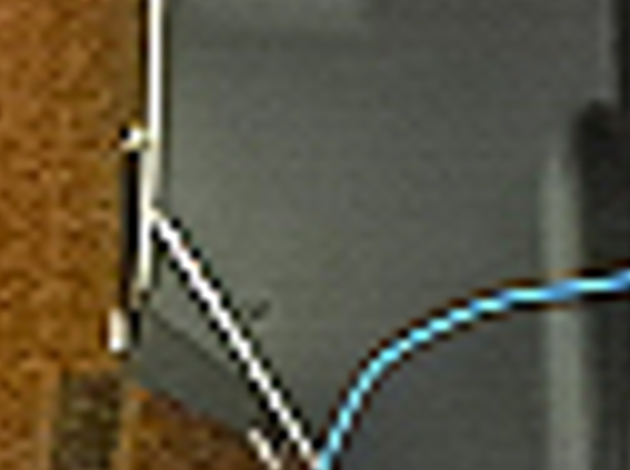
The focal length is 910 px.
Of the two, the point at (105, 425) and the point at (485, 185), which one is farther back?
A) the point at (105, 425)
B) the point at (485, 185)
A) the point at (105, 425)
Of the two, the point at (65, 235) and the point at (205, 245), which one is farther back?
A) the point at (205, 245)
B) the point at (65, 235)
B) the point at (65, 235)
Of the two, the point at (515, 205) and the point at (45, 175), which one is farther back?
A) the point at (45, 175)
B) the point at (515, 205)
A) the point at (45, 175)
How far into the scene is the point at (585, 205), counting from the camera?
A) 17 in
B) 11 in
C) 5 in
D) 7 in
A) 17 in
Let me check the distance from the point at (585, 205) to the point at (45, 175).
A) 2 in
B) 17 in
C) 4 in
D) 8 in
B) 17 in
How far off is the point at (105, 425) from the point at (515, 205)?
A) 16 in
B) 26 in
A) 16 in
